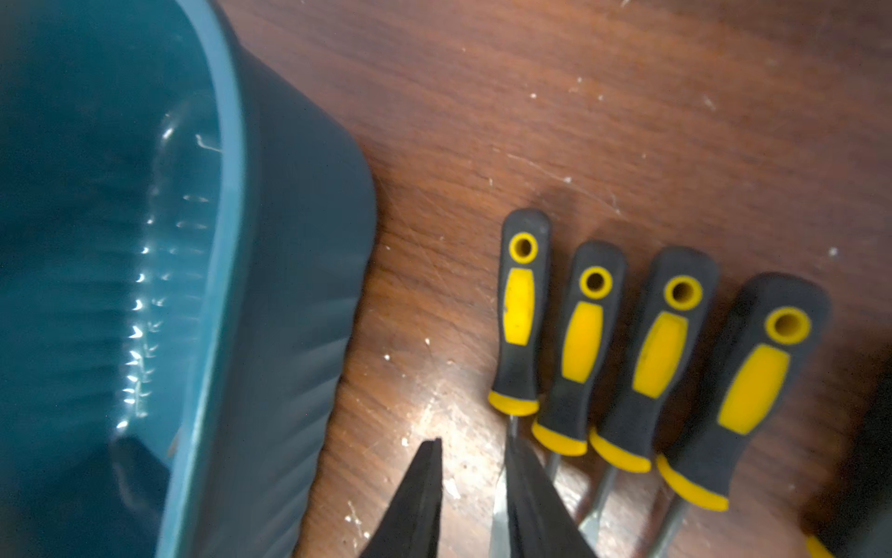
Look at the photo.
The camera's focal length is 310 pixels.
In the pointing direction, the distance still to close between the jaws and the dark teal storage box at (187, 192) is 11 cm.
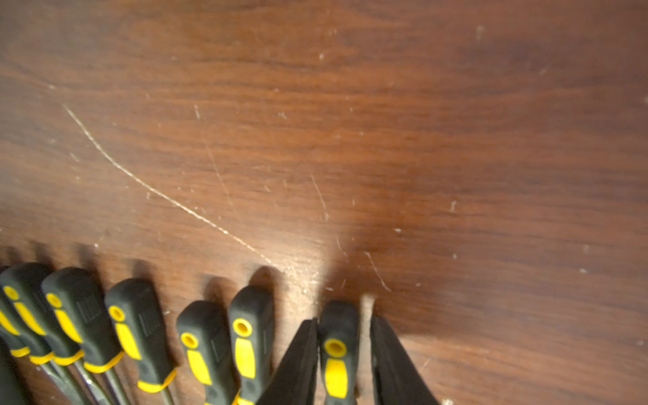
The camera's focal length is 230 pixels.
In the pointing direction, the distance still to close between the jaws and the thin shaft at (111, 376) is 2 cm.
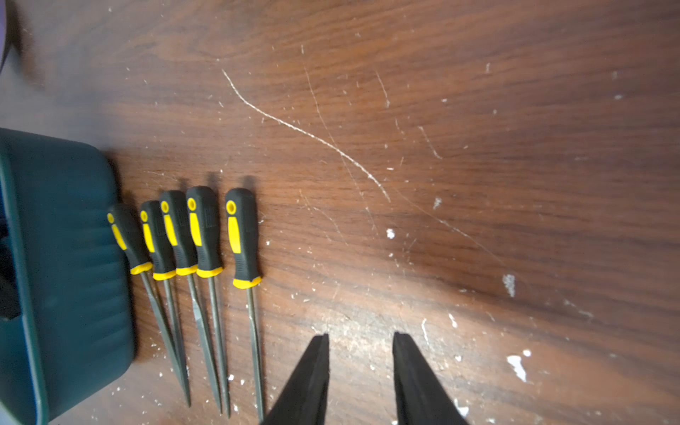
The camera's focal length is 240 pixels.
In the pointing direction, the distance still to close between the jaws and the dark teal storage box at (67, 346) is 7 cm.
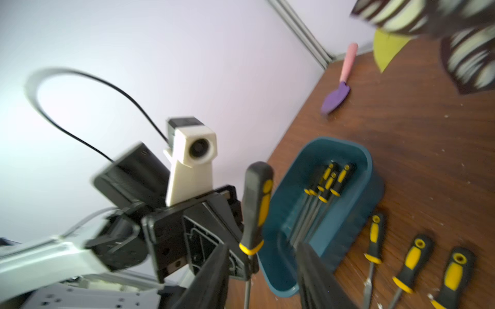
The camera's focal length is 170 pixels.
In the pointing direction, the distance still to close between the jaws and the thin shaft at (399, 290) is 6 cm.
